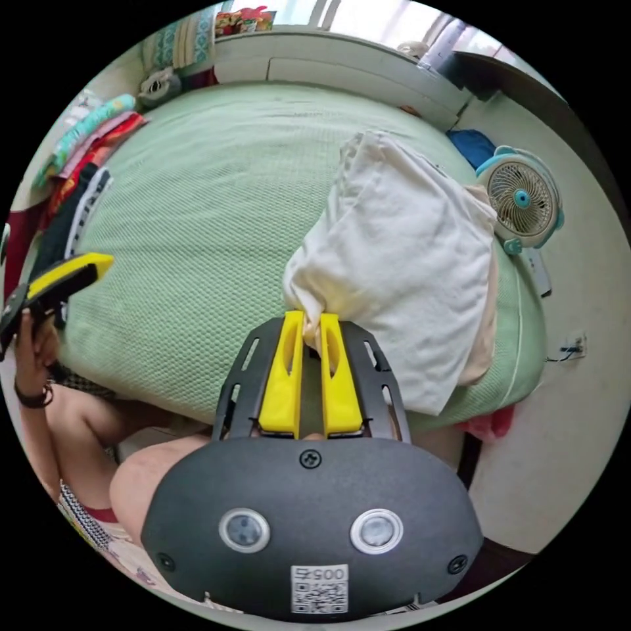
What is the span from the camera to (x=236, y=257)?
0.225 metres

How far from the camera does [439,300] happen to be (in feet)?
0.515

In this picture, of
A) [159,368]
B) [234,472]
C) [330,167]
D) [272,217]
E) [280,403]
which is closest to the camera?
[234,472]

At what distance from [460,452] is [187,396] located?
1301mm

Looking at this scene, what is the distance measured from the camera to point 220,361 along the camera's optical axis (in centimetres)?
19.8

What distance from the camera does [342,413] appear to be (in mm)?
63

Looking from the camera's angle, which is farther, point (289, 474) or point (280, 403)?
point (280, 403)

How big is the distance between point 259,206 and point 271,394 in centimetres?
27.9

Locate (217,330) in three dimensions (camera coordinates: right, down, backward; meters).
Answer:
(-0.120, 0.013, -0.202)

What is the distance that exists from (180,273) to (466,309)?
0.357 metres

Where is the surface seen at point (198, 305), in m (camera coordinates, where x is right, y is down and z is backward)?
(-0.151, -0.017, -0.204)

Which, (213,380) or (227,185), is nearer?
(213,380)

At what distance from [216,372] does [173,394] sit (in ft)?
0.269

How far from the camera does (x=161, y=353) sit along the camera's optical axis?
18.7 cm

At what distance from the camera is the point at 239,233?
231mm

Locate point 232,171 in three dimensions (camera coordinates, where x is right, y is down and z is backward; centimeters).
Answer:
(-15.7, -27.2, -25.3)

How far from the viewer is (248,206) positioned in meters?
0.242

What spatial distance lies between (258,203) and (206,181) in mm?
131

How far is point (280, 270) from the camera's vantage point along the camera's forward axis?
230 millimetres

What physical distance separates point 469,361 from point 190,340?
359 mm

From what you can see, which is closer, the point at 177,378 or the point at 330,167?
the point at 177,378

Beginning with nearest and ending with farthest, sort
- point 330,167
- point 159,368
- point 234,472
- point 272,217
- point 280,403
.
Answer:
point 234,472, point 280,403, point 159,368, point 272,217, point 330,167

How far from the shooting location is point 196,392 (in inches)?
7.55
